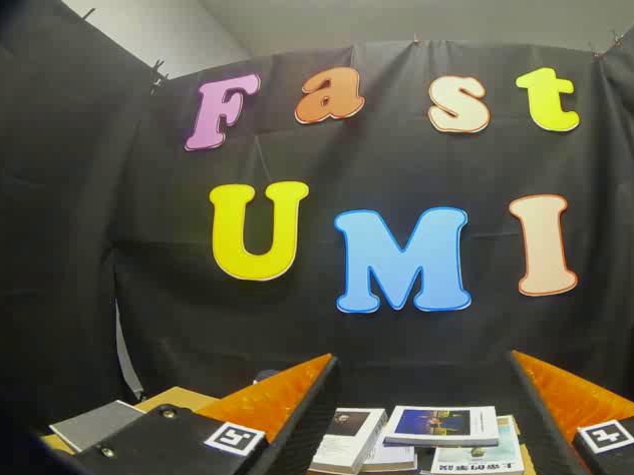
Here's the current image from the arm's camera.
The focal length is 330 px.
In three-dimensional space, how far apart are pixel (452, 31) and pixel (427, 214)? Reply in plain English.
Around 242.8 cm.

Pixel (202, 362) and pixel (427, 214): which of them is farther from the lens? Reply in plain English.
The farther one is pixel (202, 362).

So how far away from us is pixel (386, 463) in this picture? Reply in plain English.
About 46.9 cm from the camera.

Estimate the depth separation of pixel (452, 31) relative to pixel (524, 258). Reply in plain English.
I'd say 138.2 cm.

Along the optical axis, what's the offset from pixel (621, 389) to pixel (237, 140)? Reply in plain English.
About 59.4 cm further away.

Now find how far pixel (524, 258) is from pixel (202, 362). Reply in plain English.
It comes to 104.7 cm.

